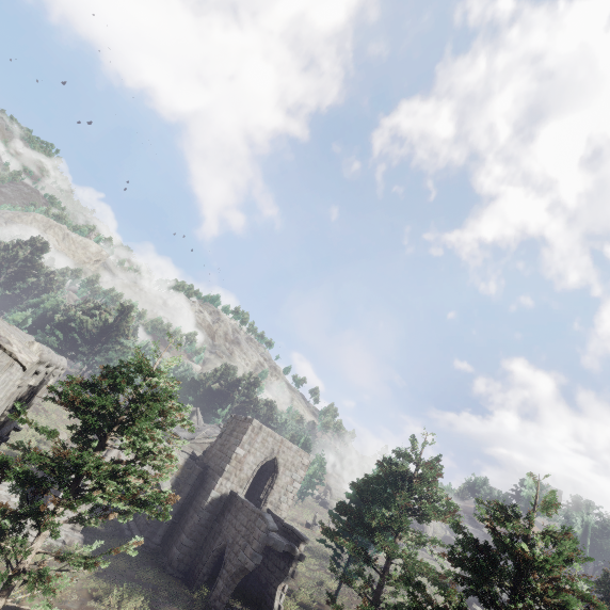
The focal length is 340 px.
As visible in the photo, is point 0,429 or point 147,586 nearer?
point 0,429

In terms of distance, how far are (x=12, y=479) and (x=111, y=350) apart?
136 ft

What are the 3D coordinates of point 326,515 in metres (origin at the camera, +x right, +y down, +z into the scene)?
(3.81, 36.68, 57.61)

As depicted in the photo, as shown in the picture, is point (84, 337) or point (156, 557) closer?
point (156, 557)

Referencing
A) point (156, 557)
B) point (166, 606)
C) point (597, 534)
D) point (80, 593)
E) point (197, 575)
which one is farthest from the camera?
point (597, 534)

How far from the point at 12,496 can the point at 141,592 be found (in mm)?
10588

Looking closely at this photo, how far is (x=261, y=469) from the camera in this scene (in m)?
29.3

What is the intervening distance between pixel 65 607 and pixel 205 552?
7.69 metres

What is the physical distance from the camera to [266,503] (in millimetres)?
23272

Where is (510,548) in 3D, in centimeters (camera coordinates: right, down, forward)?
(536, 640, 859)

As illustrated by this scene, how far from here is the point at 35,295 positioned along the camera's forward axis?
6784cm

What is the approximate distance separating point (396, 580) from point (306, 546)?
2269 centimetres

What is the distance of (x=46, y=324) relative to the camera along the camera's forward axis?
56671 mm

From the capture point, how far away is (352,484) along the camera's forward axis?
17777mm

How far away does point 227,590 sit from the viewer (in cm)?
1660

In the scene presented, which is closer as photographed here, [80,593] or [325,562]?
[80,593]

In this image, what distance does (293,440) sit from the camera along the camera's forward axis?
64.2 m

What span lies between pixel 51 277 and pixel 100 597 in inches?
2809

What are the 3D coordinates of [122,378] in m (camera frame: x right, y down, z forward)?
(-6.21, 2.54, 11.61)

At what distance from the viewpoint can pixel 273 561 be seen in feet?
65.1

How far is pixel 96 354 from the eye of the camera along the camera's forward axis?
43383 millimetres

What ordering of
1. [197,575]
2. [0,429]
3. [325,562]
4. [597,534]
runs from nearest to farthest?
1. [0,429]
2. [197,575]
3. [325,562]
4. [597,534]

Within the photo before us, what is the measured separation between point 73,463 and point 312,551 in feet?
104
